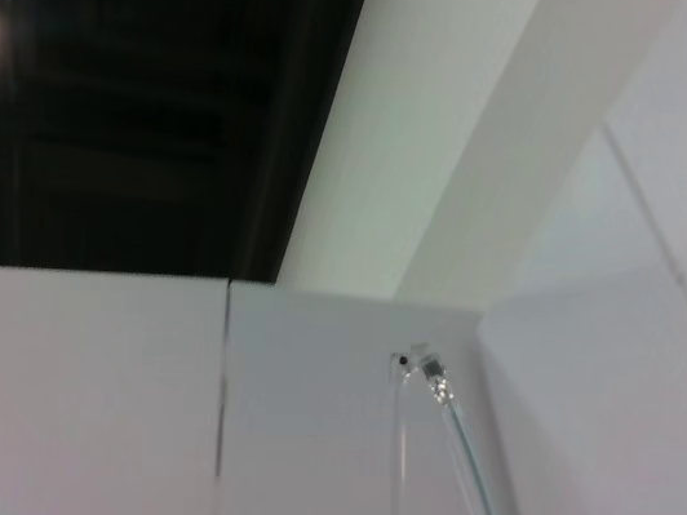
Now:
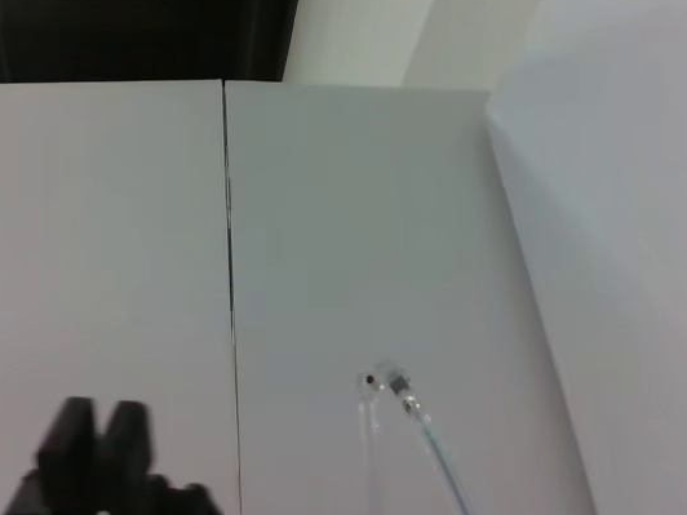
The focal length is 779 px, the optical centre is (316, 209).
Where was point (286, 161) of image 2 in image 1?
[280, 368]
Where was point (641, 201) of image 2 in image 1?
[624, 456]
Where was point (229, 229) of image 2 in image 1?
[218, 434]
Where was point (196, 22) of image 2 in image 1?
[205, 198]
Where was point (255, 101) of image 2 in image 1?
[256, 304]
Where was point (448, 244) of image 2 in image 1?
[435, 469]
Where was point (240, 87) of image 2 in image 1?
[245, 290]
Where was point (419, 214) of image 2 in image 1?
[407, 435]
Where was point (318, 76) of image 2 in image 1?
[316, 263]
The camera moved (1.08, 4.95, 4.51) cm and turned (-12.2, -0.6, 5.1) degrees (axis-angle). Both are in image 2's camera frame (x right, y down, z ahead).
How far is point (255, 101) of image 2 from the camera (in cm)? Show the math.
Match in image 1: (256, 304)
Lens distortion: small
Corrected for the turn = (256, 304) rotated by (12.2, 0.6, -5.1) degrees = (266, 142)
Shift in y = 142 − 101 = 41 px
Pixels from centre = 142 − 209 = -67 px
Depth = (focal length × move down − pixels from centre × move ahead) / shift = (779 × 4.95 − (-67) × 4.51) / 41 = (3856.05 − (-302.17)) / 41 = 4158.22 / 41 = 101.4 cm
